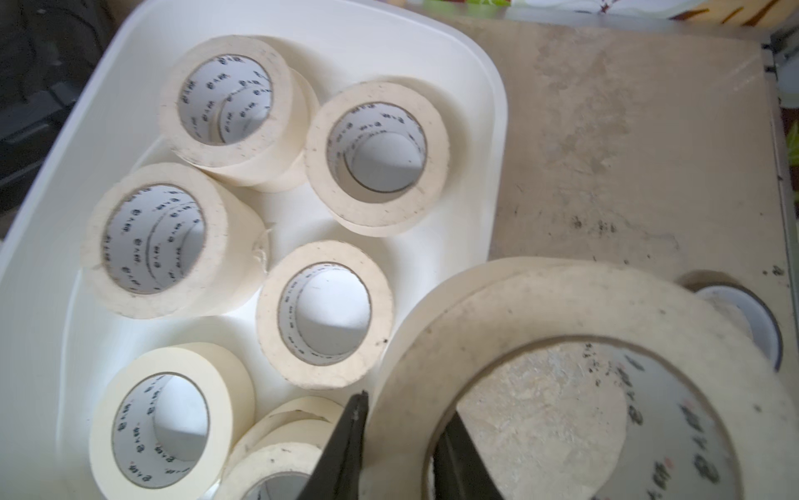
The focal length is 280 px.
Width of the art tape at <323, 336> please. No need to be exact. Say it as you would aloud. Five inches.
Estimate how far from the lens the art tape at <323, 336> is. No need to be exact. Say it as you would aloud. Eleven inches.
What's the distance from my viewpoint to the cream-beige masking tape roll at <176, 243>? No need to be exact. Say it as you would aloud. Eleven inches.
